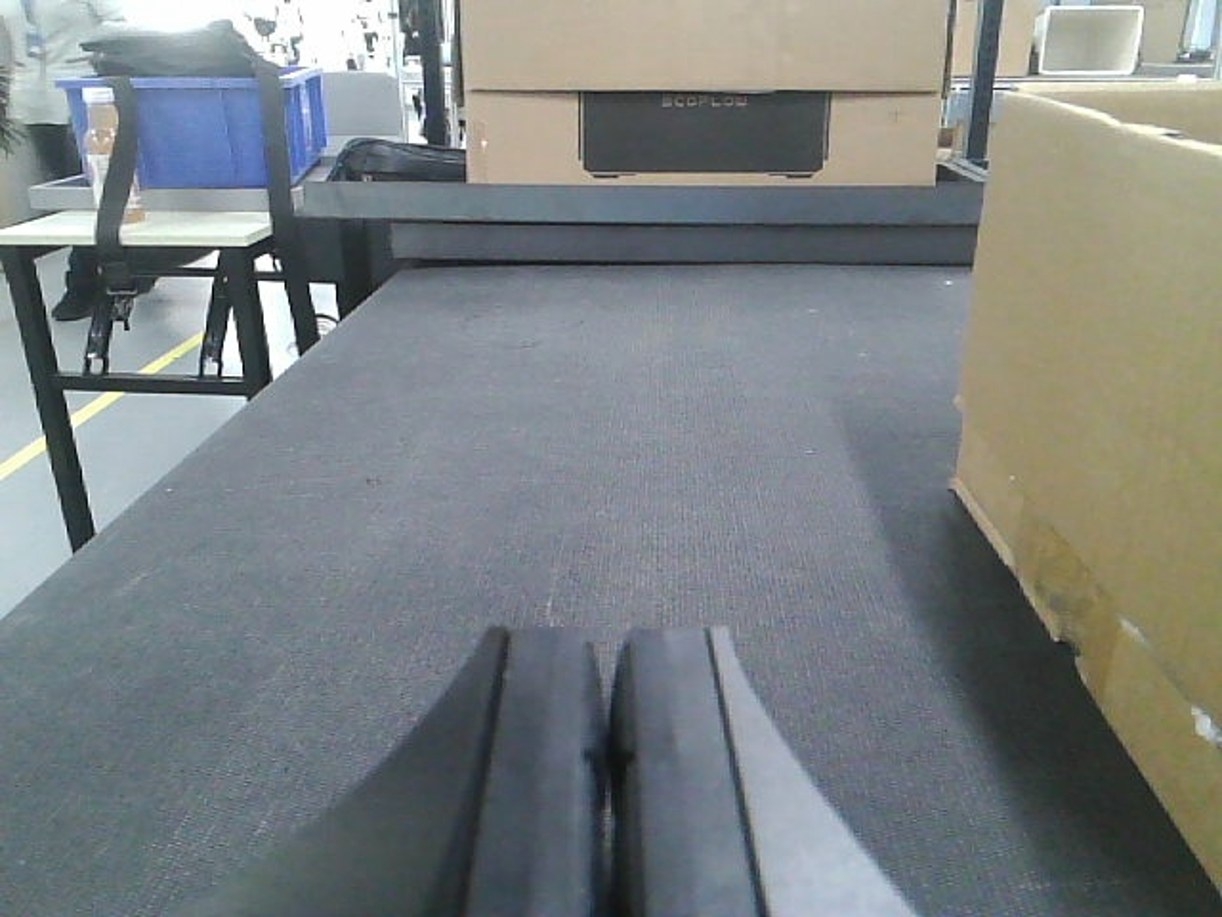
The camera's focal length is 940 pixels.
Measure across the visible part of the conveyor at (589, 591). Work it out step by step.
True size ≈ 44.1 cm
Edge pixels: (37, 591), (1018, 591)
Apparent size = 1018 - 37 = 981 px
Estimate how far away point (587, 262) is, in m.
1.05
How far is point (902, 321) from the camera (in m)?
0.81
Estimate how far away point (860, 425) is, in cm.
60.4
